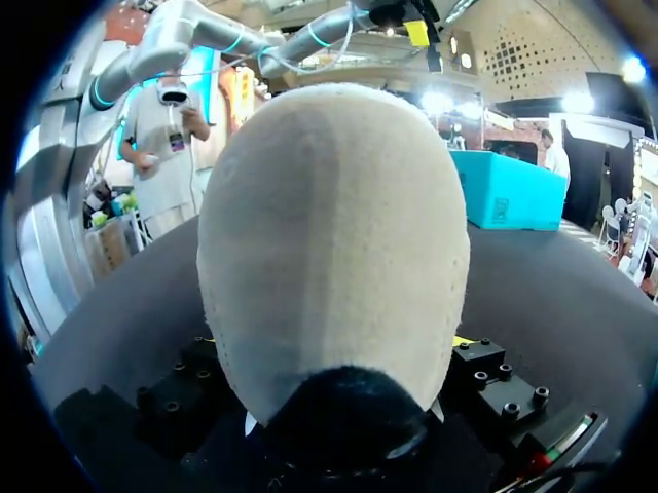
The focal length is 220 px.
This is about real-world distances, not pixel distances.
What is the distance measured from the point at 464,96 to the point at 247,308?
19.521 feet

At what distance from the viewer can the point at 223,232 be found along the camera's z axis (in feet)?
0.150

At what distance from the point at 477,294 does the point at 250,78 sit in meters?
5.603

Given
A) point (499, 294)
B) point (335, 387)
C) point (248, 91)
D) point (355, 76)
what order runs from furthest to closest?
point (355, 76), point (248, 91), point (499, 294), point (335, 387)

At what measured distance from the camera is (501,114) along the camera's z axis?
10.930ft

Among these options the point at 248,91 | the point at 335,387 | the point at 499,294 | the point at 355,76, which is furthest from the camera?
the point at 355,76

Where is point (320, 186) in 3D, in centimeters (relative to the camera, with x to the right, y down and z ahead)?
(-0.4, -1.3, 4.0)

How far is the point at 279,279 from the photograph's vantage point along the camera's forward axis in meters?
0.044

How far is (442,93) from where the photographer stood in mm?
3789

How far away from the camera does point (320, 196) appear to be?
1.60 inches

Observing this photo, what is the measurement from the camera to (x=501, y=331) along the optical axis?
4.92 inches

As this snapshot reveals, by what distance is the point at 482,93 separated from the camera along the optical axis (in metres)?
3.345

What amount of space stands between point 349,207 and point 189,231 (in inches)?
17.67

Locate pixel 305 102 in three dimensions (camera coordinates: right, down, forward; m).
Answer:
(-0.008, -0.032, 0.038)

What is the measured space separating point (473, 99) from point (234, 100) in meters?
5.431

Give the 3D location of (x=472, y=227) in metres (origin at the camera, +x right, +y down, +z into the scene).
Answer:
(0.234, -0.046, 0.343)

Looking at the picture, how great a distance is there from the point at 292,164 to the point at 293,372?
0.047 meters

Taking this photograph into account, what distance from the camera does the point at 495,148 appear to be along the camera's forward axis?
3.394m

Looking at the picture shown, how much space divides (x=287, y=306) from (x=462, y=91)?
5.984 meters

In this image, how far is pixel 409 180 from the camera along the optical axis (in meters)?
0.043

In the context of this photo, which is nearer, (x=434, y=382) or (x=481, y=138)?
(x=434, y=382)

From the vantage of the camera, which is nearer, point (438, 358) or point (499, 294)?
point (438, 358)

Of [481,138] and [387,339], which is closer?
[387,339]
